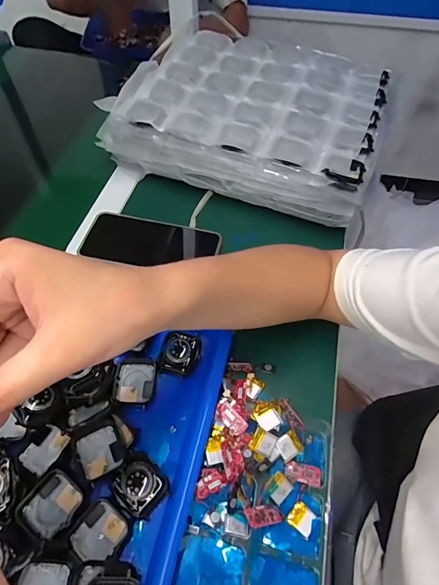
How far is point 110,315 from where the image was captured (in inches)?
7.14

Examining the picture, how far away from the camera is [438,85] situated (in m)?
0.89

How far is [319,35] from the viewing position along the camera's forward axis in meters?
0.88

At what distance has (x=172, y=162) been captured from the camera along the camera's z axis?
47.8 cm

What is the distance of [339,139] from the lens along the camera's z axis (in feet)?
1.47

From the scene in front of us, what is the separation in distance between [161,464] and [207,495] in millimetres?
44

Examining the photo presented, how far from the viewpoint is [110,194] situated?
549 millimetres

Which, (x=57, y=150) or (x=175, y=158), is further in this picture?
(x=57, y=150)

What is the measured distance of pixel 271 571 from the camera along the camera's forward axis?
284 mm

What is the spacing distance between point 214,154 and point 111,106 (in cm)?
16.0

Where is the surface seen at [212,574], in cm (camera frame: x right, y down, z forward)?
(-0.5, 20.9, 27.9)

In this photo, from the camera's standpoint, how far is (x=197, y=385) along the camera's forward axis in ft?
1.13

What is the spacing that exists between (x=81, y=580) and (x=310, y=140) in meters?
0.47

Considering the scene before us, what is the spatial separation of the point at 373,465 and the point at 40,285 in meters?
0.42

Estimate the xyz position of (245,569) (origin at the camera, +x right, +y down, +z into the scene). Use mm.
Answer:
(19, 205, 279)

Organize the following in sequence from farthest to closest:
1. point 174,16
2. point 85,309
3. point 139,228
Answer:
point 174,16 → point 139,228 → point 85,309

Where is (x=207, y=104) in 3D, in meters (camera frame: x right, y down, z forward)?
(-0.016, -0.244, 0.490)

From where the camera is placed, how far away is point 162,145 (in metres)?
0.47

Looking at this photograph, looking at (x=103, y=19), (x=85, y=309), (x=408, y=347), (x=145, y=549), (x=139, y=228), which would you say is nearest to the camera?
(x=85, y=309)

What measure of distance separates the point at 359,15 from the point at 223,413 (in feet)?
2.90

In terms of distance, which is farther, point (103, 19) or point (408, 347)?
point (103, 19)

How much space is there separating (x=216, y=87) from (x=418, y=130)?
30.55 inches

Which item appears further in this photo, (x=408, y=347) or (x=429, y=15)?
(x=429, y=15)
